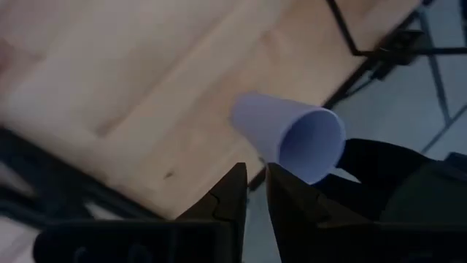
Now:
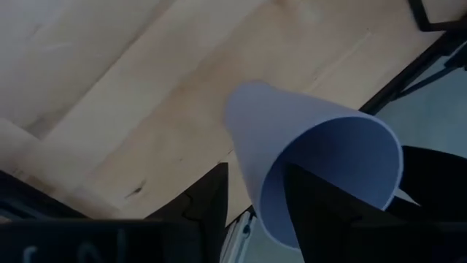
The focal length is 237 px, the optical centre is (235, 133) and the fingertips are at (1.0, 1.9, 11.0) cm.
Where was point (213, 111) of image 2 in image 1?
[222, 114]
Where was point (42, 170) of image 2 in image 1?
[101, 163]
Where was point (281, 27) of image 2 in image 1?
[267, 55]
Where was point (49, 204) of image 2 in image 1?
[106, 189]
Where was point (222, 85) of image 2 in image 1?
[229, 96]
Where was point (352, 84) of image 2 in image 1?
[313, 90]
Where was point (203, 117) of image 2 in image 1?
[216, 119]
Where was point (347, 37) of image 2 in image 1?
[308, 60]
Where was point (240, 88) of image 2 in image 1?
[240, 96]
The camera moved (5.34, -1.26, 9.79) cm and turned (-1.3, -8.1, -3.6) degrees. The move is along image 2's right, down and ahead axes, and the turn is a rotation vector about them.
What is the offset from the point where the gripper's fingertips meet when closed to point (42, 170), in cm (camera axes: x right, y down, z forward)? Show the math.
Match in image 1: (101, 163)
Lens distortion: small
Without the rotation = (101, 163) rotated by (1.3, 8.1, 3.6) degrees = (141, 149)
Shift in x = 141 - 42 = 99 px
Pixels from centre = 141 - 235 = -94 px
Depth = (focal length * move right - pixels from centre * move ahead) / shift = (237 * 5.34 - (-94) * 9.79) / 99 = (1265.58 - (-920.26)) / 99 = 2185.84 / 99 = 22.1 cm
Right of the camera: about -18.2 cm
Down from the camera: about 3.5 cm
From the fingertips = (right, down, depth) - fingertips = (-18.2, 3.5, 22.1) - (1.0, 1.9, 11.0) = (-19.2, 1.6, 11.1) cm
Is that point where the fingertips would close? no
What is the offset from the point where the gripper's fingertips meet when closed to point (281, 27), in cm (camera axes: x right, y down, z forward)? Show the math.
Match in image 1: (267, 55)
Lens distortion: small
Without the rotation = (267, 55) rotated by (1.3, 8.1, 3.6) degrees = (308, 50)
Shift in x = 308 - 281 = 27 px
Pixels from centre = 308 - 235 = 73 px
Depth = (focal length * move right - pixels from centre * move ahead) / shift = (237 * 5.34 - 73 * 9.79) / 27 = (1265.58 - 714.67) / 27 = 550.91 / 27 = 20.4 cm
Right of the camera = (x - centre x) * depth / focal length = (281 - 235) * 20.4 / 237 = 4.0 cm
Down from the camera = (y - centre y) * depth / focal length = (27 - 133) * 20.4 / 237 = -9.1 cm
From the fingertips = (right, down, depth) - fingertips = (4.0, -9.1, 20.4) - (1.0, 1.9, 11.0) = (3.0, -11.0, 9.4) cm
Is that point where the fingertips would close? no
